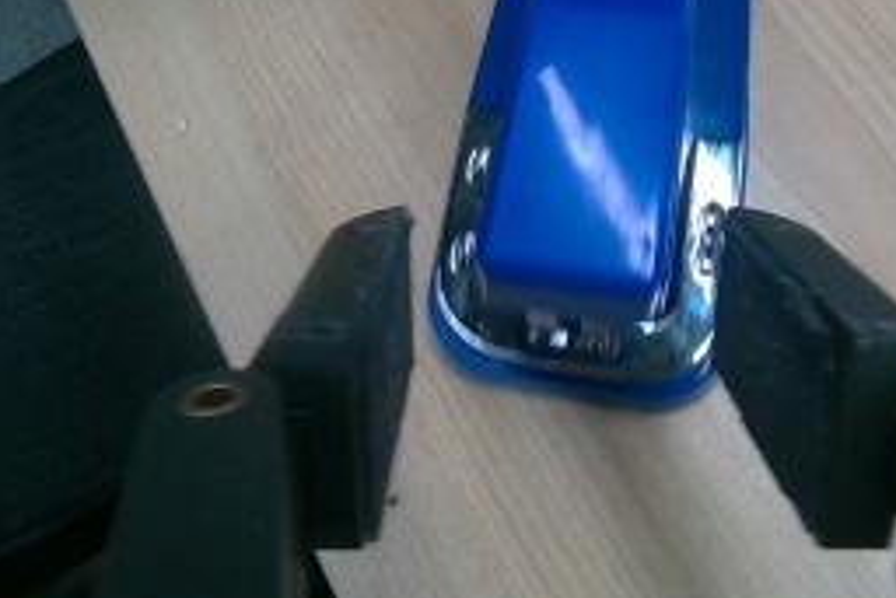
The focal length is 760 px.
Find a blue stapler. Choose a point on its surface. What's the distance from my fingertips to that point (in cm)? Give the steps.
Where the fingertips would meet: pixel (566, 274), depth ≈ 11.2 cm
Blue stapler: pixel (596, 176), depth ≈ 12.7 cm
Forward = object depth - fingertip depth = 12.7 - 11.2 = 1.5 cm
Right of the fingertips ≈ 0.6 cm
Down from the fingertips ≈ -1.5 cm
Total distance = √(forward² + right² + down²) = √(1.5² + 0.6² + (-1.5)²) = 2.2 cm
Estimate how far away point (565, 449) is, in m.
0.143
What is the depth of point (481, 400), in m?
0.147
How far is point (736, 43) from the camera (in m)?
0.146
